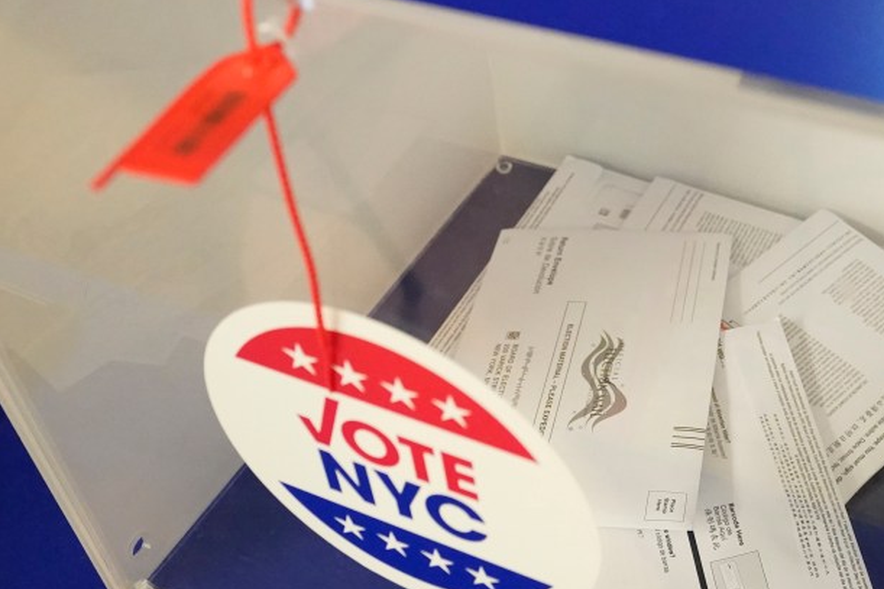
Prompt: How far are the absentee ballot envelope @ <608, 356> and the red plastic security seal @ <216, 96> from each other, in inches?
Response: approximately 10.4 in

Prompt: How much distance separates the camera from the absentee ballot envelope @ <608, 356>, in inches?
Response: approximately 28.2 in

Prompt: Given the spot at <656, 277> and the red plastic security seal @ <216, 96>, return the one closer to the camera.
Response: the red plastic security seal @ <216, 96>

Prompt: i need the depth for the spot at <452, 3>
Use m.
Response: approximately 0.497 m

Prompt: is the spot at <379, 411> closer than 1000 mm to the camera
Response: yes

